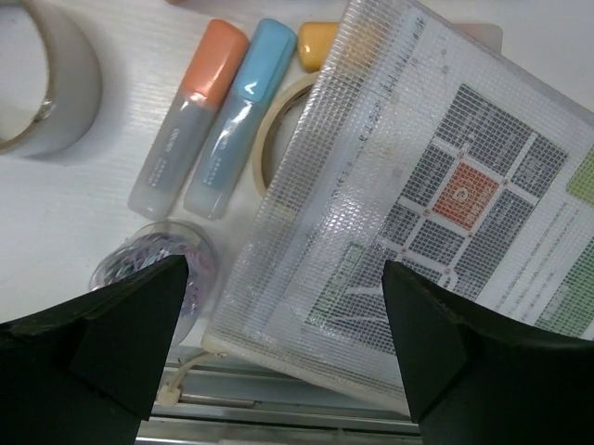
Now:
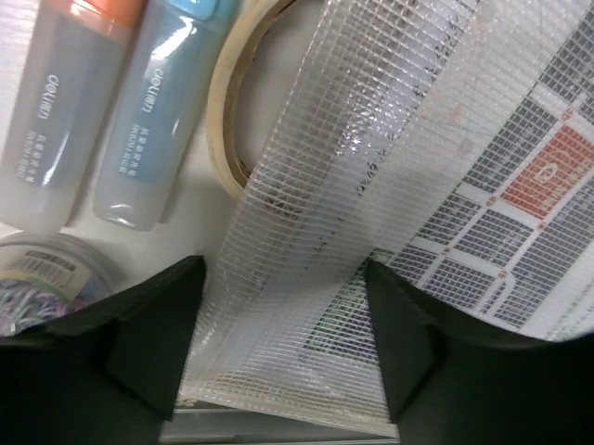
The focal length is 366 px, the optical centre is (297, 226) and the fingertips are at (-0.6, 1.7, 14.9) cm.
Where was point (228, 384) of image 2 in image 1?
[249, 343]
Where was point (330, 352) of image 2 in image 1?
[324, 328]
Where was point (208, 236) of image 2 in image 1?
[248, 226]
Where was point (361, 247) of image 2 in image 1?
[341, 241]
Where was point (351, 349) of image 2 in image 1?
[339, 327]
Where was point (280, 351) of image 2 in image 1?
[286, 323]
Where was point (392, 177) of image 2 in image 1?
[353, 190]
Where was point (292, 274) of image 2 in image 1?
[294, 258]
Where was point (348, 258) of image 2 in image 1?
[333, 249]
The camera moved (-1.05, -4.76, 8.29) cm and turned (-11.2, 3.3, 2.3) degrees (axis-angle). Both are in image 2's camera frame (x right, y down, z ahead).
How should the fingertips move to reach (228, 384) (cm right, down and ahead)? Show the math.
In image 1: (249, 343)
Lens distortion: small
With the camera's turn undone = (249, 343) rotated by (11.2, -3.3, -2.3) degrees = (233, 271)
Parallax in y = 271 − 384 = -113 px
Pixels from centre = 271 − 226 = 45 px
Depth = (focal length × move down − pixels from centre × move ahead) ÷ parallax = (366 × (-4.76) − 45 × 8.29) ÷ (-113) = (-1742.16 − 373.05) ÷ (-113) = -2115.21 ÷ (-113) = 18.7 cm
Right of the camera = (x − centre x) × depth ÷ focal length = (228 − 297) × 18.7 ÷ 366 = -3.5 cm
Down from the camera = (y − centre y) × depth ÷ focal length = (384 − 226) × 18.7 ÷ 366 = 8.1 cm
From the fingertips = (right, down, depth) − fingertips = (-3.5, 8.1, 18.7) − (-0.6, 1.7, 14.9) = (-2.9, 6.4, 3.8) cm
Between the fingers? no
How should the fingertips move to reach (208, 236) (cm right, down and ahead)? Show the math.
In image 1: (248, 226)
Lens distortion: small
With the camera's turn undone = (248, 226) rotated by (11.2, -3.3, -2.3) degrees = (224, 156)
Parallax in y = 156 − 236 = -80 px
Pixels from centre = 156 − 226 = -70 px
Depth = (focal length × move down − pixels from centre × move ahead) ÷ parallax = (366 × (-4.76) − (-70) × 8.29) ÷ (-80) = (-1742.16 − (-580.3)) ÷ (-80) = -1161.86 ÷ (-80) = 14.5 cm
Right of the camera = (x − centre x) × depth ÷ focal length = (208 − 297) × 14.5 ÷ 366 = -3.5 cm
Down from the camera = (y − centre y) × depth ÷ focal length = (236 − 226) × 14.5 ÷ 366 = 0.4 cm
From the fingertips = (right, down, depth) − fingertips = (-3.5, 0.4, 14.5) − (-0.6, 1.7, 14.9) = (-2.9, -1.3, -0.4) cm
Between the fingers? maybe
